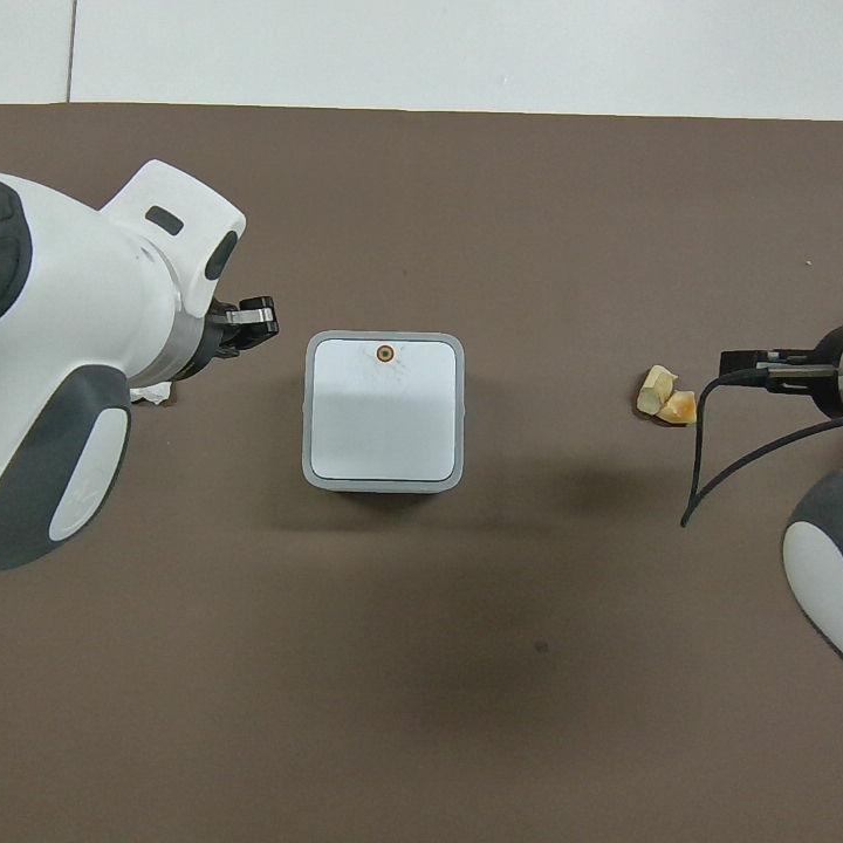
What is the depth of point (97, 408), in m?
0.372
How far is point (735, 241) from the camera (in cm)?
91.6
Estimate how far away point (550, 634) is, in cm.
85.1
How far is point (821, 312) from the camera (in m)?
0.897
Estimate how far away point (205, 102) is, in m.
0.930
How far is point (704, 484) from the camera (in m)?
0.866
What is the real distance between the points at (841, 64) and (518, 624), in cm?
75.6
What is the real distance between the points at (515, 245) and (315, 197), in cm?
23.6
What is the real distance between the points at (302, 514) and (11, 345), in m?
0.557
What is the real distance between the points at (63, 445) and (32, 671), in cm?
57.7
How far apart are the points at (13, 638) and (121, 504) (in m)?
0.174
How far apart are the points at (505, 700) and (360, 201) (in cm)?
57.4
